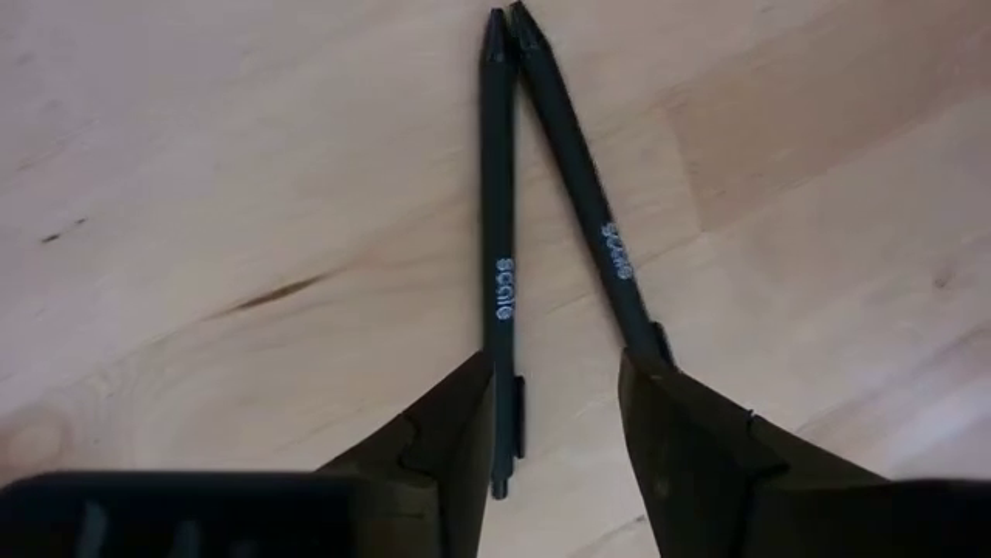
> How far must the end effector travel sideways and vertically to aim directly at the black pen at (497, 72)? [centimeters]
1.1 cm to the left, 6.3 cm up.
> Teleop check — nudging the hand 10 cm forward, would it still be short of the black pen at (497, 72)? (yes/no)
No.
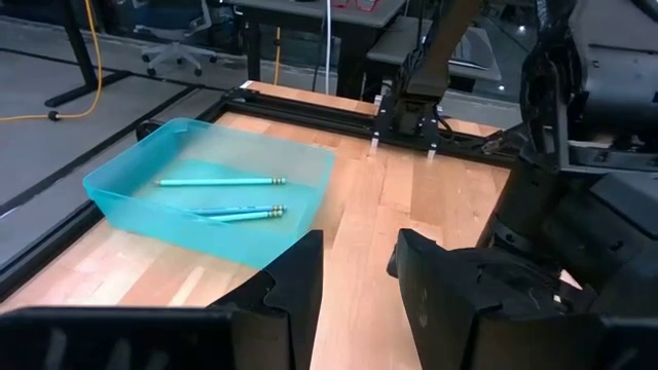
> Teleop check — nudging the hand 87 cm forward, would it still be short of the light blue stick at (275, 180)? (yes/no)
No.
